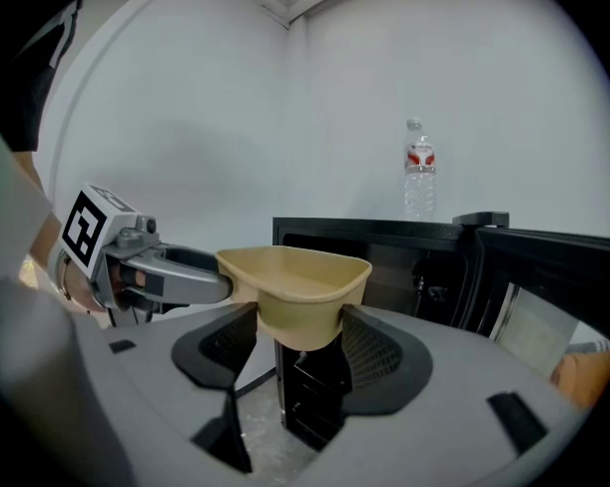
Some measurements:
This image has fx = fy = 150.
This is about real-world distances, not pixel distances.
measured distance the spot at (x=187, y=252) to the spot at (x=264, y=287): 15.8 cm
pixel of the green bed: Not visible
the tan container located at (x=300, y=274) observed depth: 17.3 cm
